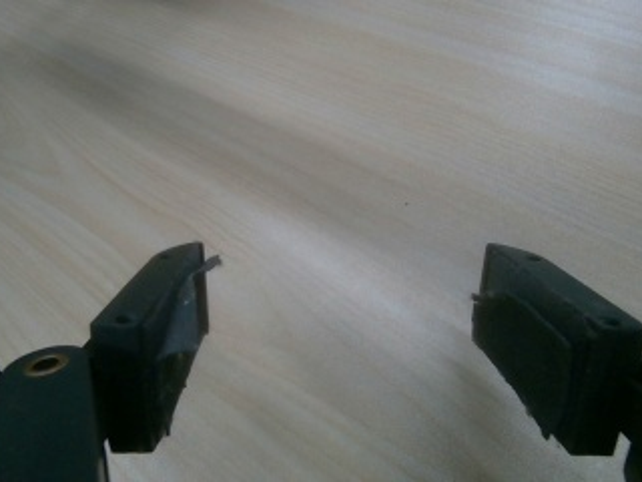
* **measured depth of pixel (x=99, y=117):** 195mm
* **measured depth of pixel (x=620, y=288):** 127mm
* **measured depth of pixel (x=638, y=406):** 64mm
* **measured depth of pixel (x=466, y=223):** 143mm
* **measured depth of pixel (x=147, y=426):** 68mm
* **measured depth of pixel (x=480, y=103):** 167mm
